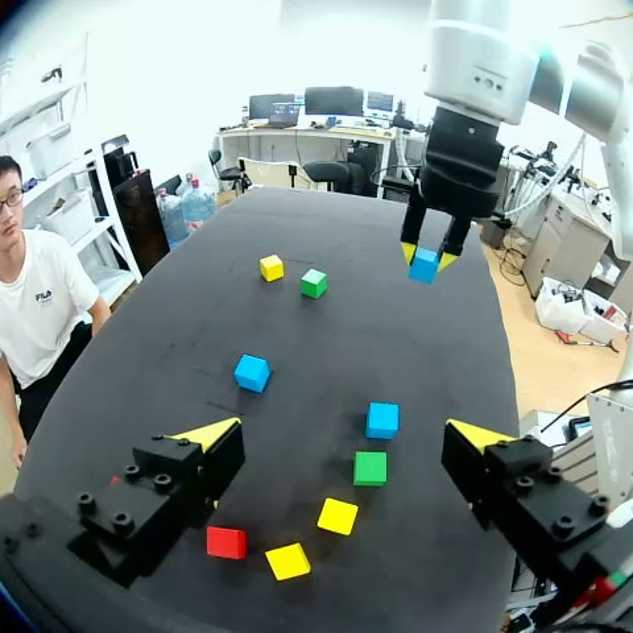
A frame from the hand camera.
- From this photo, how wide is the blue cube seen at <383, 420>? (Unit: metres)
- Approx. 0.036 m.
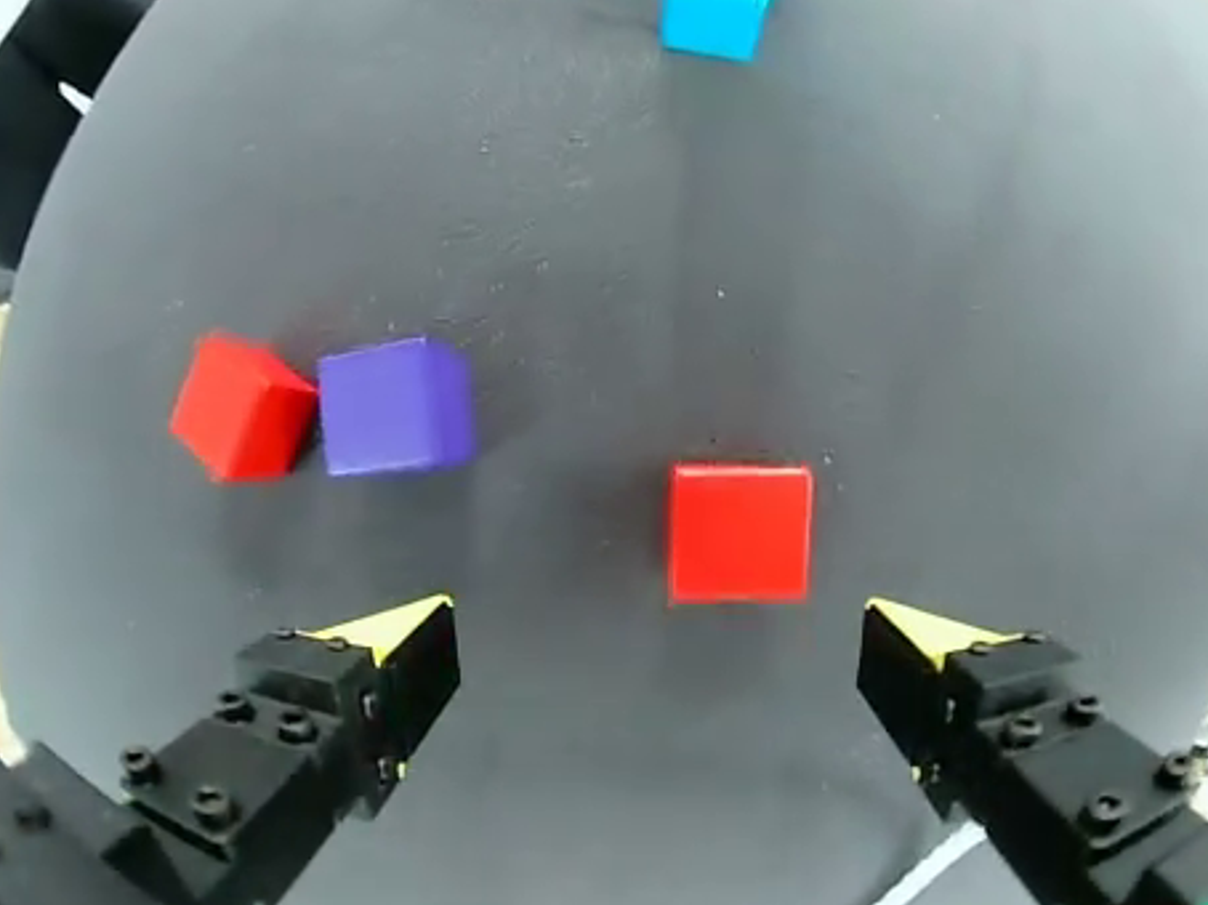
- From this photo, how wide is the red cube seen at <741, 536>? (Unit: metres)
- Approx. 0.032 m.
